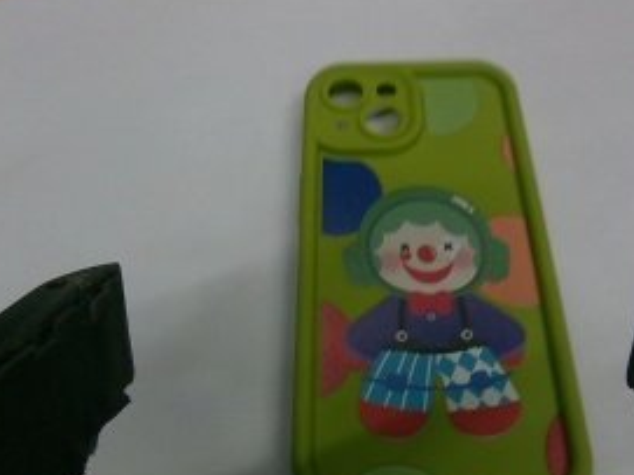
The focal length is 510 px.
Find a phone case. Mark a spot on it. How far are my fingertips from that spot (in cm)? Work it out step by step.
Where the fingertips would meet: at (375, 301), depth ≈ 11.4 cm
Phone case: at (440, 429), depth ≈ 13.1 cm
Ahead = object depth - fingertip depth = 13.1 - 11.4 = 1.7 cm
Right of the fingertips ≈ 1.9 cm
Down from the fingertips ≈ 3.4 cm
Straight-line distance = √(ahead² + right² + down²) = √(1.7² + 1.9² + 3.4²) = 4.2 cm
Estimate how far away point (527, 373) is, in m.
0.14
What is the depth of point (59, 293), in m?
0.07
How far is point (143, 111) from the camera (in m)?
0.20
